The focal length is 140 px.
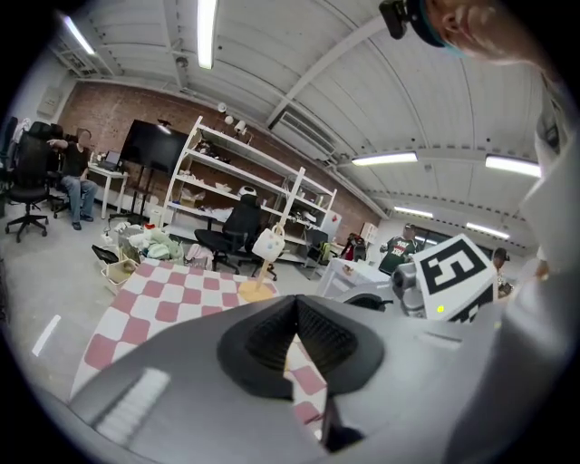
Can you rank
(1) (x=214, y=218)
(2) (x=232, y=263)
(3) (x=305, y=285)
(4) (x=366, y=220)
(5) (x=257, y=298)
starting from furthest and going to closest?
(4) (x=366, y=220) → (3) (x=305, y=285) → (2) (x=232, y=263) → (1) (x=214, y=218) → (5) (x=257, y=298)

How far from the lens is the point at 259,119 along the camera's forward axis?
2361 mm

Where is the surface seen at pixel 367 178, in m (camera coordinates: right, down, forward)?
(2.084, -1.428, 3.343)

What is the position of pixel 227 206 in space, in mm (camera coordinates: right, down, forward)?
(-1198, -460, 2381)

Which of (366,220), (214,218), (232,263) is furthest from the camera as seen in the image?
(366,220)

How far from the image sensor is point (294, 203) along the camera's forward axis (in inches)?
116.66

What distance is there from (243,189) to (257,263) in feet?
3.939

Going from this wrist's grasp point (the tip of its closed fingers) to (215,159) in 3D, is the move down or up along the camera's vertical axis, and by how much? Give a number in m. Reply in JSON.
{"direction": "up", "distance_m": 1.129}

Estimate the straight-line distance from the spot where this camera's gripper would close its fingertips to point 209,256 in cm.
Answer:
154.1

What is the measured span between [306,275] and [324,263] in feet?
1.483

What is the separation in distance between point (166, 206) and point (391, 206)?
606.8cm

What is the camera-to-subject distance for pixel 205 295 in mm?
414

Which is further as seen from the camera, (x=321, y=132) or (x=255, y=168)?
(x=255, y=168)

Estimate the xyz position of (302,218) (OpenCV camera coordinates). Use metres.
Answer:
(0.217, -0.244, 2.748)

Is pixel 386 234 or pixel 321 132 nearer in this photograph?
pixel 321 132

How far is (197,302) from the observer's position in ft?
1.206

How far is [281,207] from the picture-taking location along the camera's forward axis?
290.7 cm

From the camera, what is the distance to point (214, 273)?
569mm

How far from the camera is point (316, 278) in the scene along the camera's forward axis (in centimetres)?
274.3

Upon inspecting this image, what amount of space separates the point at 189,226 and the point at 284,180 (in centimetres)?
209.9

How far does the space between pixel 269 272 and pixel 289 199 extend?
4.184 feet

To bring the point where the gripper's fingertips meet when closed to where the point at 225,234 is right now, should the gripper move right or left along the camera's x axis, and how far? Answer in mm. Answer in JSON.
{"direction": "left", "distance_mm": 918}

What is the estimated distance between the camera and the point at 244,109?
2.173 m

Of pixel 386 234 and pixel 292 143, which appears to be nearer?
pixel 292 143

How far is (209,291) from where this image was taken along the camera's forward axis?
448mm

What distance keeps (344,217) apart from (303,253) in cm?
190.2

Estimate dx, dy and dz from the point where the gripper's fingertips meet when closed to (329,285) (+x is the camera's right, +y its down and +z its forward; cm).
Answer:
(39.3, 53.2, 125.3)
